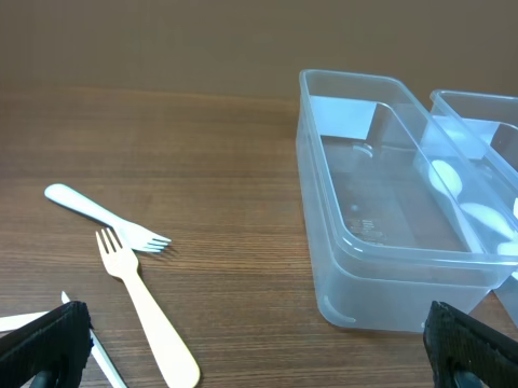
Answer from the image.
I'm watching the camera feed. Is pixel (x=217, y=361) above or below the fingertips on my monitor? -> below
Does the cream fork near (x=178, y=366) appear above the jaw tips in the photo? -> no
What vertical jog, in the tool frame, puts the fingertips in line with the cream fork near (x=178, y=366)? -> 5.3 inches down
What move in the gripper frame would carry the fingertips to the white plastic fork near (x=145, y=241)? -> 4.1 inches to the left / 4.2 inches down / 7.7 inches forward
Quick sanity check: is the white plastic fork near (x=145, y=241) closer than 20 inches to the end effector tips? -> yes
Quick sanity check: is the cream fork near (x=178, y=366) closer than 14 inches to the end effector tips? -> yes
